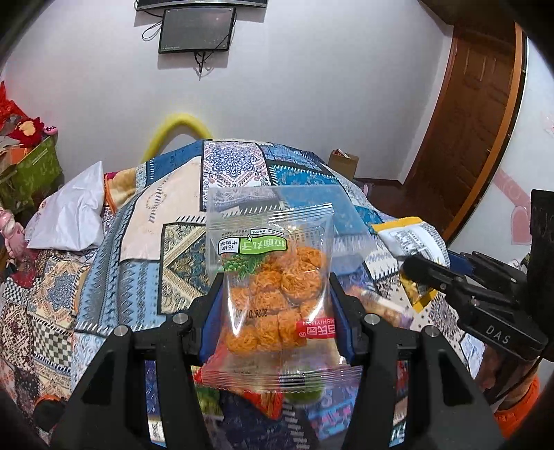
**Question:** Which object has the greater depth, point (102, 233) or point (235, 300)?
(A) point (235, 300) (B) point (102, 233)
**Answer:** B

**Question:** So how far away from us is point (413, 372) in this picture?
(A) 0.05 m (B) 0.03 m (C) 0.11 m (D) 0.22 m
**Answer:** A

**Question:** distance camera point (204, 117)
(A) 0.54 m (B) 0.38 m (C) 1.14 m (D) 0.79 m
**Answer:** C

